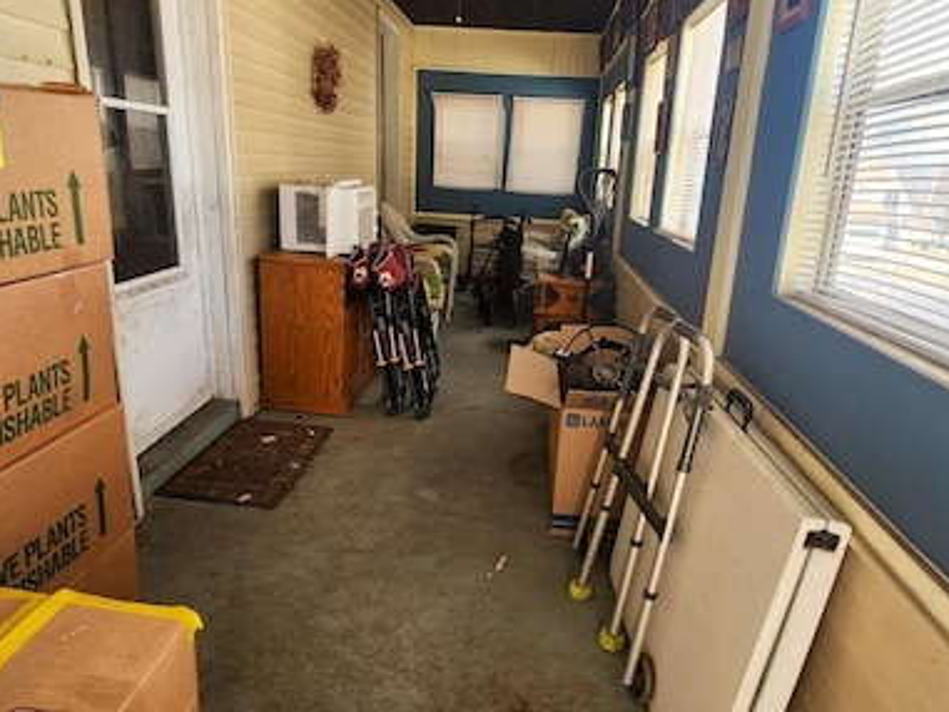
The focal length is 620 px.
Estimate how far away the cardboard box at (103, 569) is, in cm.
181.3
